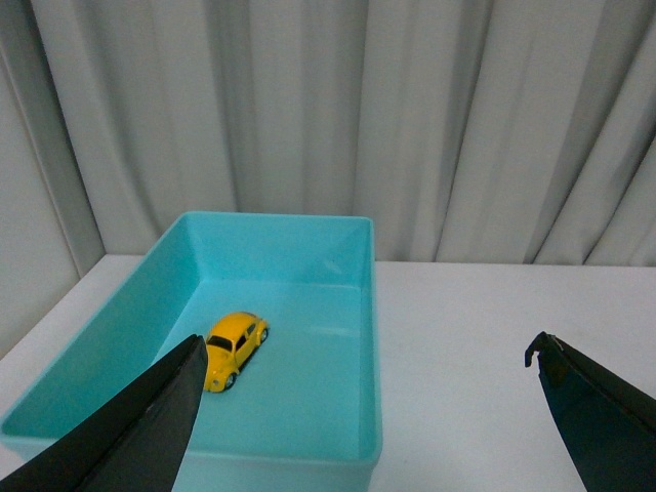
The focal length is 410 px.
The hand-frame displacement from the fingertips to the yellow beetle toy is 9.5 cm to the left, 20.0 cm down and 20.5 cm forward.
